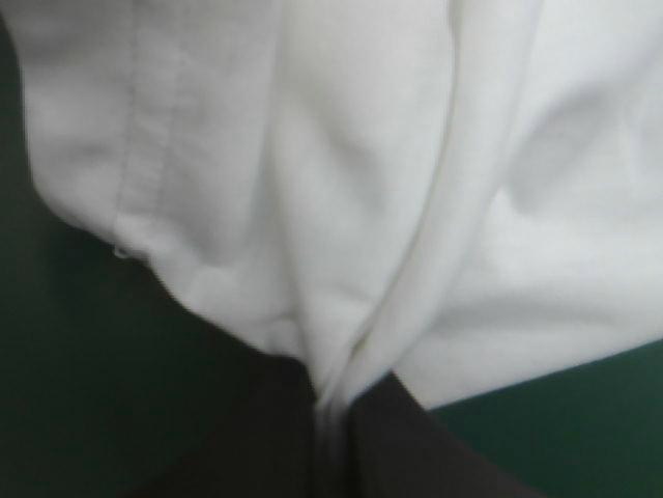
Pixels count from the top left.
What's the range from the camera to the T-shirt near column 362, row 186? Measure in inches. 3.8 in
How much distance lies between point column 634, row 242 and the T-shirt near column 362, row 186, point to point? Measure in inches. 2.5 in
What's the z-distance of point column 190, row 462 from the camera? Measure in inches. 2.6 in
